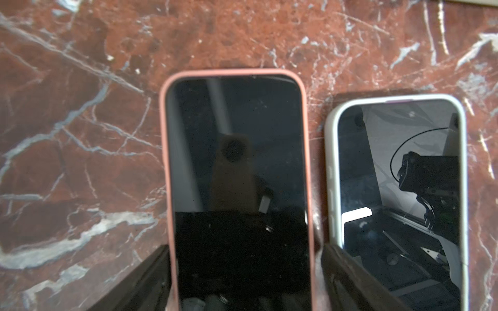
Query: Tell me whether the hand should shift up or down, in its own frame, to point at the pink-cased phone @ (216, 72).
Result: up
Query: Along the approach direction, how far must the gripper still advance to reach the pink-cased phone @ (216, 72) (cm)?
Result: 4.1 cm
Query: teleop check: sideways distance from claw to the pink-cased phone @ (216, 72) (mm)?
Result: 17 mm to the left
